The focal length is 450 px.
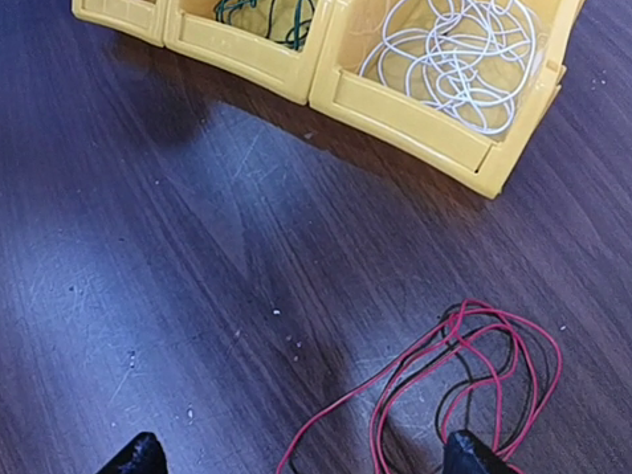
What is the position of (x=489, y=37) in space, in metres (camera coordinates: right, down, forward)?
(0.117, -0.131, 0.264)

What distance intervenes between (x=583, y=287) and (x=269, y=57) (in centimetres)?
23.0

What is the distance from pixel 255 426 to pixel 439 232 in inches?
5.80

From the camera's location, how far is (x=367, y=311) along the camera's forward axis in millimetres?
239

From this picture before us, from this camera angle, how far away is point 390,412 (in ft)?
0.72

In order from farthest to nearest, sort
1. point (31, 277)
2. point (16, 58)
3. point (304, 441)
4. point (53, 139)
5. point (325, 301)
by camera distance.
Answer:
point (16, 58) → point (53, 139) → point (31, 277) → point (325, 301) → point (304, 441)

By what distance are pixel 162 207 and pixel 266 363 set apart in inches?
4.63

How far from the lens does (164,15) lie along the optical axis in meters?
0.27

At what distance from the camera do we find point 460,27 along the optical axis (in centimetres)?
28.8

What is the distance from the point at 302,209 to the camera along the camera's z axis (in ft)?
0.86

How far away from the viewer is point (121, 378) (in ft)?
0.78

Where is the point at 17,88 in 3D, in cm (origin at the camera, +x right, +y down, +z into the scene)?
(-26.8, -13.3, 32.8)

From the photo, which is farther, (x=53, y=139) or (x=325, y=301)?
(x=53, y=139)

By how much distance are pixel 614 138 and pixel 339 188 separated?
0.643ft

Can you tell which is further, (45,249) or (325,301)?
(45,249)

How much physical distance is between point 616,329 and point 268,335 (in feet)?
0.66

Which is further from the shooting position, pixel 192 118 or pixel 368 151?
pixel 192 118

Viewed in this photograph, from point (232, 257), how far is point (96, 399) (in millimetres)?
121

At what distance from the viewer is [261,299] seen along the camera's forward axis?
246mm

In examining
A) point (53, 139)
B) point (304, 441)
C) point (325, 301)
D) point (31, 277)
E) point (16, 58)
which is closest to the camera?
point (304, 441)

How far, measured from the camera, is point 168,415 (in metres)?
0.23

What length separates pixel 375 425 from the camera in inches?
8.60

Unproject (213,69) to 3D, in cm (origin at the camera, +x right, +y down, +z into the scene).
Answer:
(-7.4, -12.2, 30.5)
